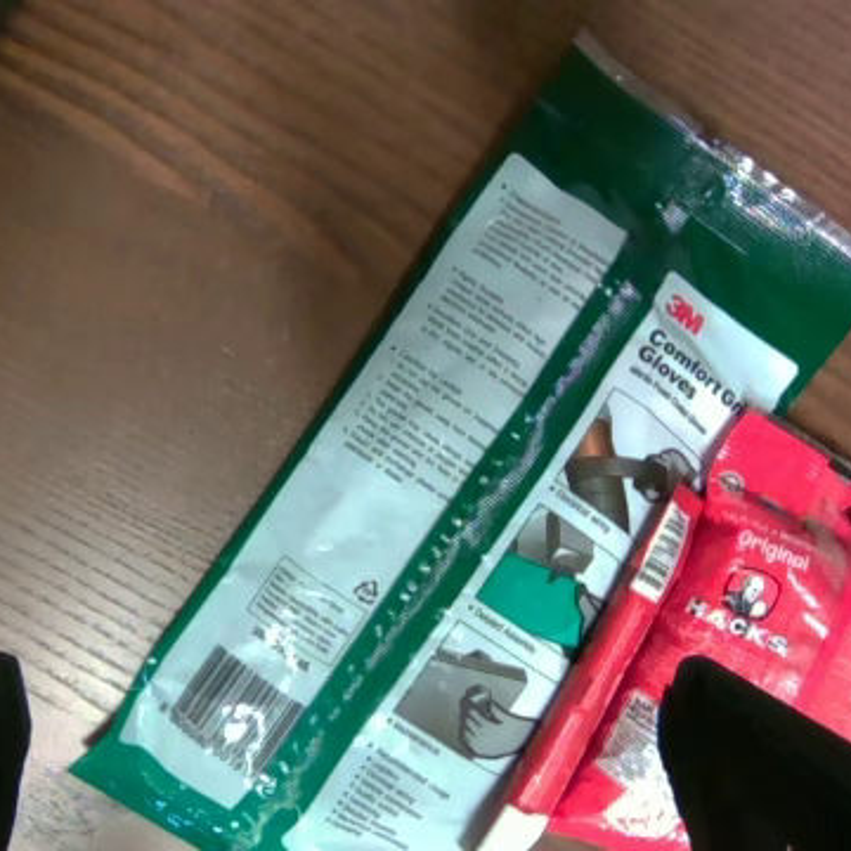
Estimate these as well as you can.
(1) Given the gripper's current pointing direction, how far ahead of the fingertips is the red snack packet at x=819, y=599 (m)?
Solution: 0.127
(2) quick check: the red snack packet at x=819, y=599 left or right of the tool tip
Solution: right
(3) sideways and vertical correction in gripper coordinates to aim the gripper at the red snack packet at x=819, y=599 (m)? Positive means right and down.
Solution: (0.156, 0.087)
